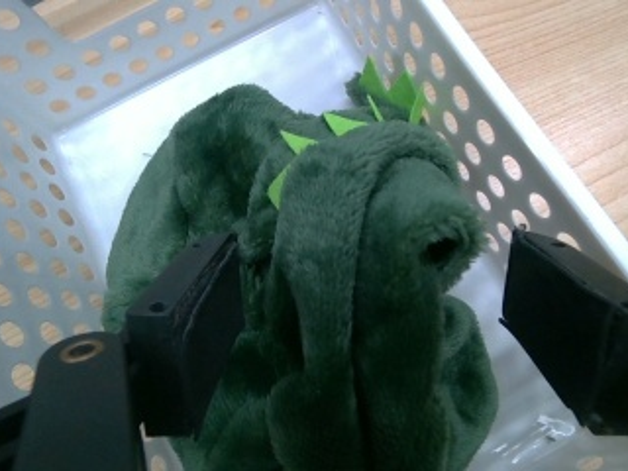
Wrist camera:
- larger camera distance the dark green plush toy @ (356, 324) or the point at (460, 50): The point at (460, 50)
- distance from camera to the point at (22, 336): 5.4 in
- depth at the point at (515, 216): 5.5 in
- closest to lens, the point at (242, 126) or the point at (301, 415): The point at (301, 415)
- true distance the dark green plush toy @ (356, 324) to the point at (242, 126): 3.2 in
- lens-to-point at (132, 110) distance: 8.6 in
